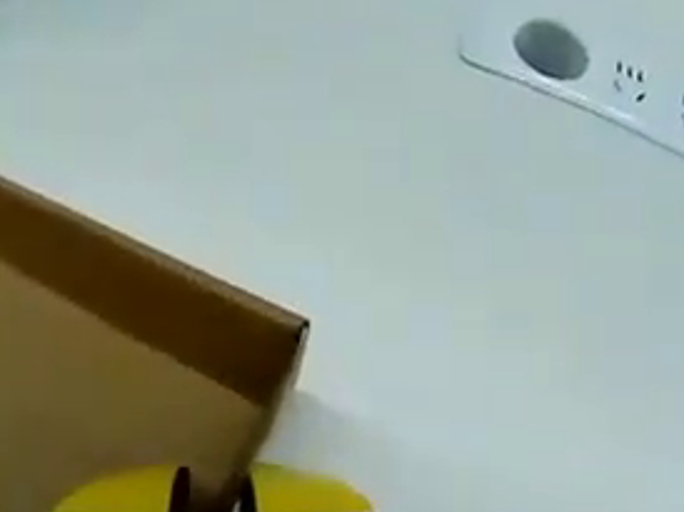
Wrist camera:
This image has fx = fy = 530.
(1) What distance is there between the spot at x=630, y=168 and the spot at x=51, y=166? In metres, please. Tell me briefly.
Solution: Straight line: 0.27 m.
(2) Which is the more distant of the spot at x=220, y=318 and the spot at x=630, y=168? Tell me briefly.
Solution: the spot at x=630, y=168
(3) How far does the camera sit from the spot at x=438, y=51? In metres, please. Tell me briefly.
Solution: Around 0.24 m.
